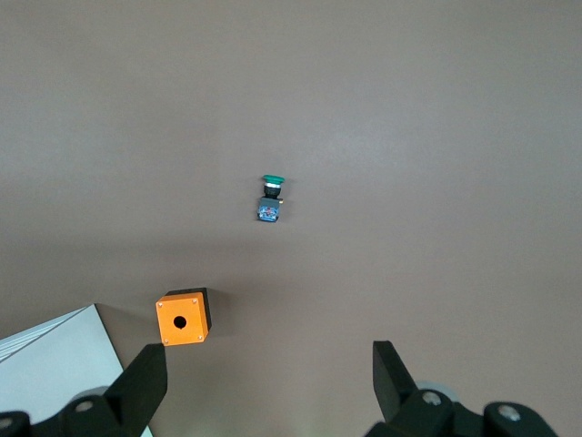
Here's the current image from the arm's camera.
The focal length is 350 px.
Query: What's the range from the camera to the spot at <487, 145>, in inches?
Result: 24.3 inches.
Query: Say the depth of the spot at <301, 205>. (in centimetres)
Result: 63.0 centimetres.
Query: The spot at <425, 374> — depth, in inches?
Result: 26.1 inches.
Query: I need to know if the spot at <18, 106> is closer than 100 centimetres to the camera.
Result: Yep.
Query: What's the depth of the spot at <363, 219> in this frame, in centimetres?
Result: 63.2 centimetres.
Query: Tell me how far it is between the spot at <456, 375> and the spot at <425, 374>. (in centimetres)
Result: 6.1 centimetres.
